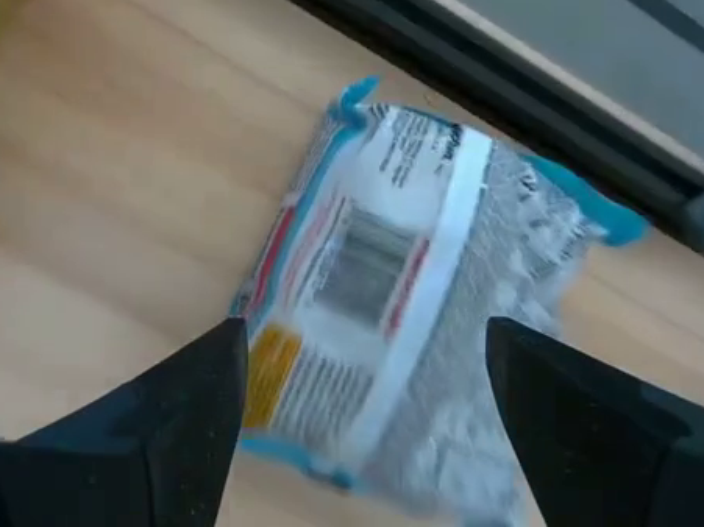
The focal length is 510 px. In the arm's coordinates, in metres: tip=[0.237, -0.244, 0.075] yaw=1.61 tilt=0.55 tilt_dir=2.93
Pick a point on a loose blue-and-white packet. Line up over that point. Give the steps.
Loose blue-and-white packet: pixel (408, 292)
Spot straight below the gripper: (339, 336)
Offset right in the image ≈ 0.021 m
Offset up in the image ≈ 0.014 m
Image right, in the arm's axes = (cos(yaw), sin(yaw)) = (cos(1.61), sin(1.61)) = (-0.039, 0.999)
Image up, in the arm's axes = (-sin(yaw), cos(yaw)) = (-0.999, -0.039)
Move = offset right × image right + offset up × image up = 0.021 × (-0.039, 0.999) + 0.014 × (-0.999, -0.039) = (-0.015, 0.020) m
New position = tip + move = (0.237, -0.244) + (-0.015, 0.020) = (0.222, -0.224) m
Length of the move = √((-0.015)² + 0.020²) = 0.025 m
Lined up before moving (within 0.02 m)? 0.025 ≥ 0.02, so no
